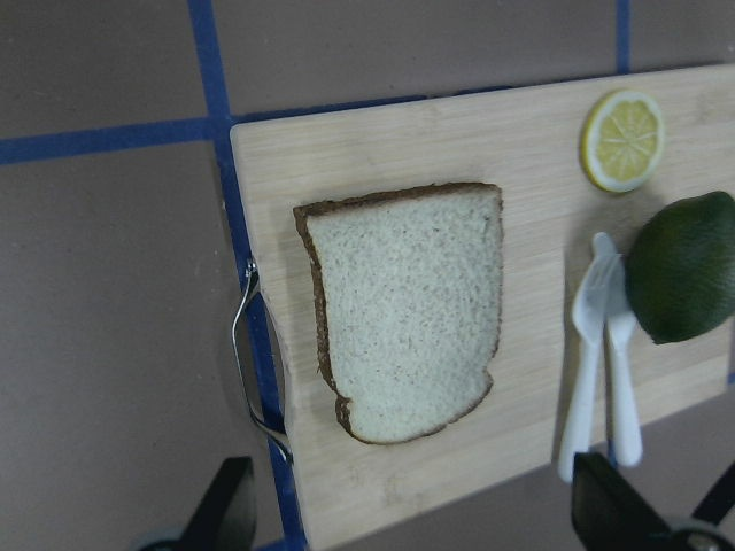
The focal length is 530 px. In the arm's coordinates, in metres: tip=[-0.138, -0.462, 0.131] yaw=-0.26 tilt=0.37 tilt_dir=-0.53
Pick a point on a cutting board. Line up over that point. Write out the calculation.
Cutting board: pixel (509, 138)
Where the gripper would land: (309, 344)
Offset right in the image ≈ 0.113 m
Offset up in the image ≈ 0.101 m
Image right, in the arm's axes = (cos(yaw), sin(yaw)) = (cos(-0.26), sin(-0.26)) = (0.966, -0.257)
Image up, in the arm's axes = (-sin(yaw), cos(yaw)) = (0.257, 0.966)
Move = offset right × image right + offset up × image up = 0.113 × (0.966, -0.257) + 0.101 × (0.257, 0.966) = (0.135, 0.069) m
Target = tip + move = (-0.138, -0.462) + (0.135, 0.069) = (-0.003, -0.393) m
Distance to move = √(0.135² + 0.069²) = 0.152 m
Lined up already (within 0.02 m)? 0.152 ≥ 0.02, so no
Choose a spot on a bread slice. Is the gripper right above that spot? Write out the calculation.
Bread slice: pixel (407, 261)
Where the gripper would land: (309, 344)
Offset right in the image ≈ 0.048 m
Offset up in the image ≈ 0.042 m
Image right, in the arm's axes = (cos(yaw), sin(yaw)) = (cos(-0.26), sin(-0.26)) = (0.966, -0.257)
Image up, in the arm's axes = (-sin(yaw), cos(yaw)) = (0.257, 0.966)
Move = offset right × image right + offset up × image up = 0.048 × (0.966, -0.257) + 0.042 × (0.257, 0.966) = (0.057, 0.028) m
Target = tip + move = (-0.138, -0.462) + (0.057, 0.028) = (-0.081, -0.434) m
Distance to move = √(0.057² + 0.028²) = 0.064 m
Lined up (within 0.02 m)? 0.064 ≥ 0.02, so no
